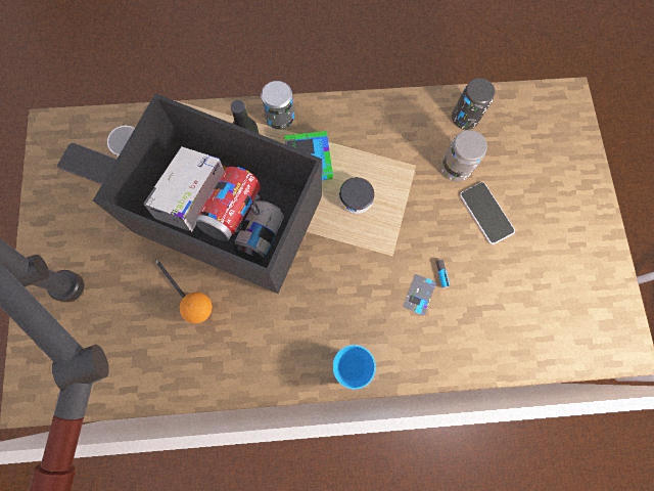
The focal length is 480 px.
When you look at this photo, can you tell me which of the two, point x=513, y=375 or point x=623, y=465, is positioned farther away from the camera that took it?
point x=623, y=465
What's the depth to the jar located at x=463, y=155? Roughly is fine.
~43 in
Please estimate how far the card located at x=419, y=295 lies from point x=479, y=91. Roughly is fine.
~20 in
